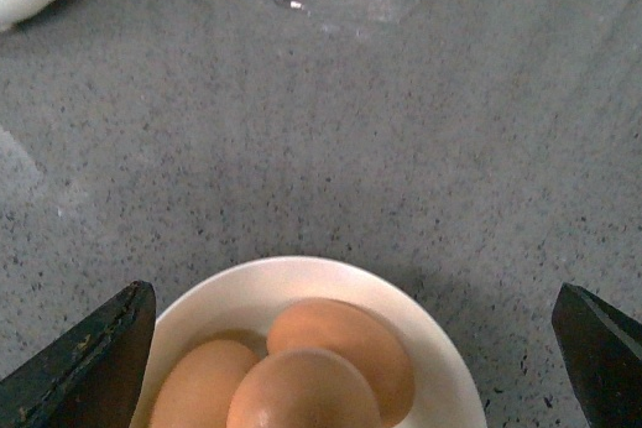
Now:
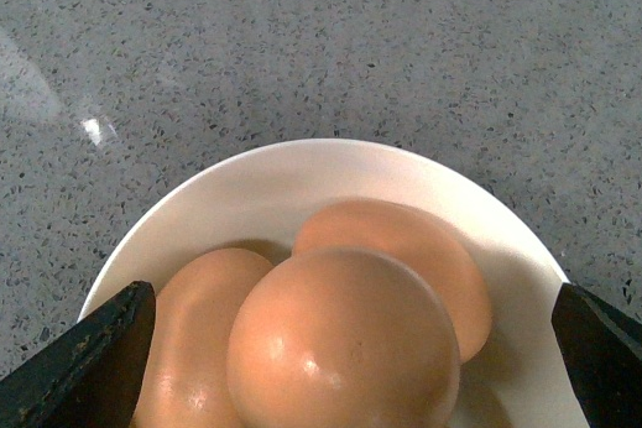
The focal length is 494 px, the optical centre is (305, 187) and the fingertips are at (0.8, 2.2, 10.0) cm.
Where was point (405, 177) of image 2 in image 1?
[354, 285]
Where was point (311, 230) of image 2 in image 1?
[281, 328]
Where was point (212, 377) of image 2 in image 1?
out of view
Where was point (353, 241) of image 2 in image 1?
[313, 335]
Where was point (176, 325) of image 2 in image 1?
[184, 405]
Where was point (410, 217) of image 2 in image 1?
[356, 315]
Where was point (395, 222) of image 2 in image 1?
[344, 320]
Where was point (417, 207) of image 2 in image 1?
[363, 305]
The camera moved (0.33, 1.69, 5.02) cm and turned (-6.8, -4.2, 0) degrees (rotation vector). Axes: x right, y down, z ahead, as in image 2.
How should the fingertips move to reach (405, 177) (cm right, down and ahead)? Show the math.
Same point in image 1: (354, 285)
Lens distortion: small
Without the rotation = (354, 285) rotated by (6.8, 4.2, 0) degrees = (390, 226)
Shift in y = 226 − 177 = 49 px
Pixels from centre = 226 − 187 = 39 px
Depth = (focal length × move down − pixels from centre × move ahead) ÷ shift = (494 × 1.69 − 39 × 5.02) ÷ 49 = (834.86 − 195.78) ÷ 49 = 639.08 ÷ 49 = 13.0 cm
Right of the camera = (x − centre x) × depth ÷ focal length = (405 − 305) × 13.0 ÷ 494 = 2.6 cm
Down from the camera = (y − centre y) × depth ÷ focal length = (177 − 187) × 13.0 ÷ 494 = -0.3 cm
Offset = (right, down, depth) − fingertips = (2.6, -0.3, 13.0) − (0.8, 2.2, 10.0) = (1.8, -2.5, 3.0) cm
Between the fingers? no
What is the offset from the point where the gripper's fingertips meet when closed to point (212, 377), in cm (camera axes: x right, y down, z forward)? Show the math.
Same point in image 1: out of view, so can't triangulate
Depth ≈ 11.0 cm
Right of the camera = (x − centre x) × depth ÷ focal length = (212 − 305) × 11.0 ÷ 494 = -2.1 cm
Down from the camera = (y − centre y) × depth ÷ focal length = (377 − 187) × 11.0 ÷ 494 = 4.2 cm
Offset = (right, down, depth) − fingertips = (-2.1, 4.2, 11.0) − (0.8, 2.2, 10.0) = (-2.9, 2.0, 1.0) cm
Between the fingers? no
